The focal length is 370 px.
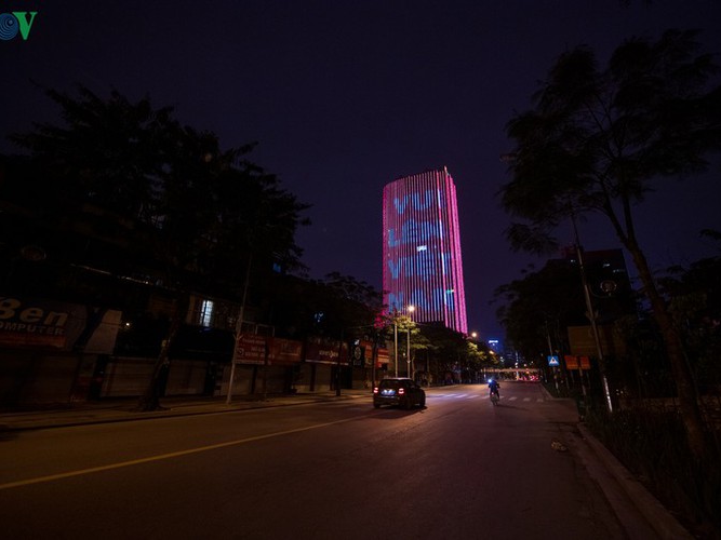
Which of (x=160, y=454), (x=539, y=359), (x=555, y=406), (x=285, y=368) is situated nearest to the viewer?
(x=160, y=454)

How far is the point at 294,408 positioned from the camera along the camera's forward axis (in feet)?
65.5

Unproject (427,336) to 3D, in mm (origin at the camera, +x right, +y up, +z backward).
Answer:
(13243, -13237, -72314)

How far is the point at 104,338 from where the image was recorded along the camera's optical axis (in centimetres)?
1927

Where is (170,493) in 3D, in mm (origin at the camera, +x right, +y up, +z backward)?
(-2631, -3104, -5168)

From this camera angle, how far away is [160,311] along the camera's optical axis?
2289 cm

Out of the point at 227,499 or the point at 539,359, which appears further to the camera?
the point at 539,359

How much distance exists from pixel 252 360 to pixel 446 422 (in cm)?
1597

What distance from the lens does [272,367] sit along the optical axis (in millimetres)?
32633

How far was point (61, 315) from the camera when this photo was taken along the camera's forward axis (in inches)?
689

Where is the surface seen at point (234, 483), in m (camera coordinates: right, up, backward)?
(-1.94, -3.29, -5.71)

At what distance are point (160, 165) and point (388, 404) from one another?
1651 centimetres

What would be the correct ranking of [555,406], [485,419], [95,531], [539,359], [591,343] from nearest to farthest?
[95,531] → [591,343] → [485,419] → [555,406] → [539,359]

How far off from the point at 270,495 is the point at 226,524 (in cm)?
113

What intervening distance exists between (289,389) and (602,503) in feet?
104

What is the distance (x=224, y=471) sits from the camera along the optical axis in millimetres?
6387

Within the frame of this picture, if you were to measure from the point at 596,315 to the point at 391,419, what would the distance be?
1193 cm

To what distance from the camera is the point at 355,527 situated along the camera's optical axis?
13.7 ft

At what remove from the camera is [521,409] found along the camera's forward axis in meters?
21.5

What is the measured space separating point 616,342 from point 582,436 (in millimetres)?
3757

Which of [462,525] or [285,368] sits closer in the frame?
[462,525]

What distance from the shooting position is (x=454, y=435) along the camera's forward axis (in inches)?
448

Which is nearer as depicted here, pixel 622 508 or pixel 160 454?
pixel 622 508
